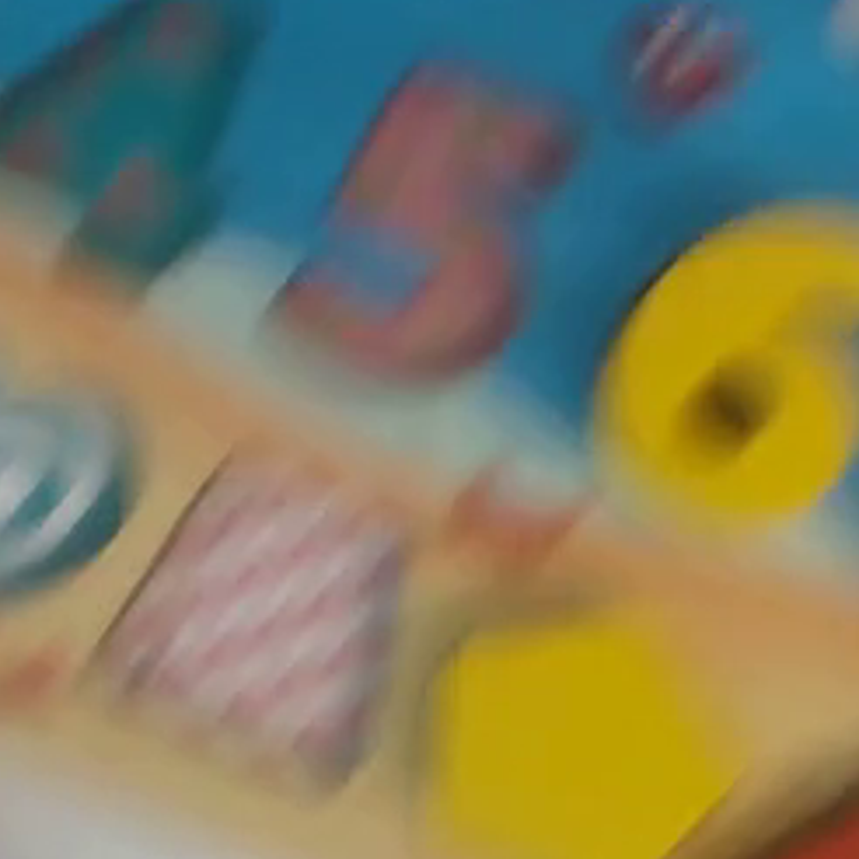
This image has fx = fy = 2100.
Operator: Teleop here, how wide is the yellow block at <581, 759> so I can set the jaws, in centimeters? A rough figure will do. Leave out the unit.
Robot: 4
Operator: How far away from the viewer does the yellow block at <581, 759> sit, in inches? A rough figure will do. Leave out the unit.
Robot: 10
